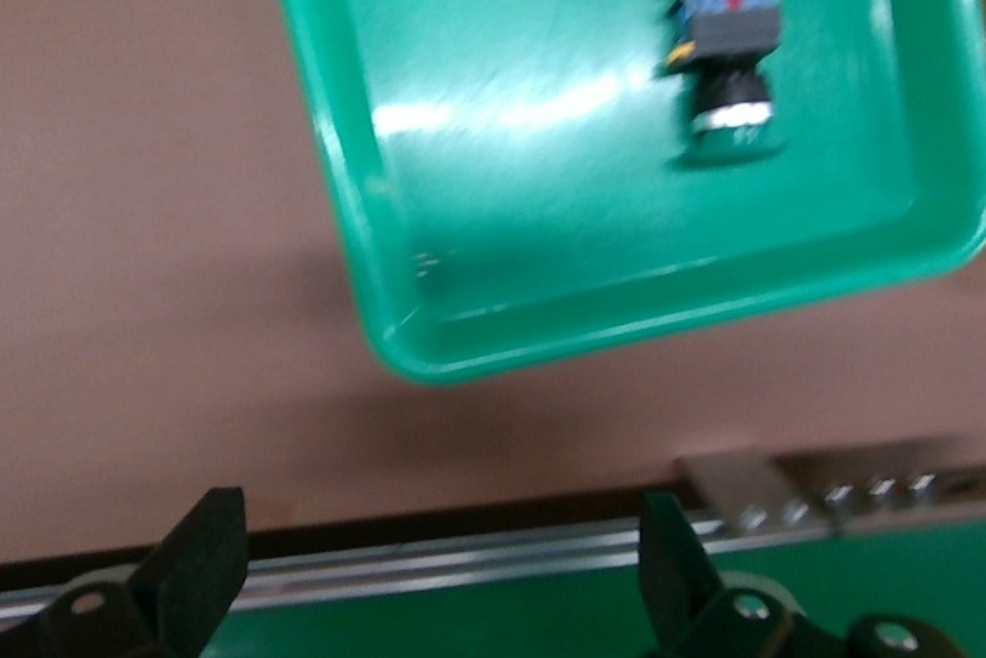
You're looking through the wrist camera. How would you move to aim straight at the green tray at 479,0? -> Right: 0.6 cm, up: 15.3 cm.
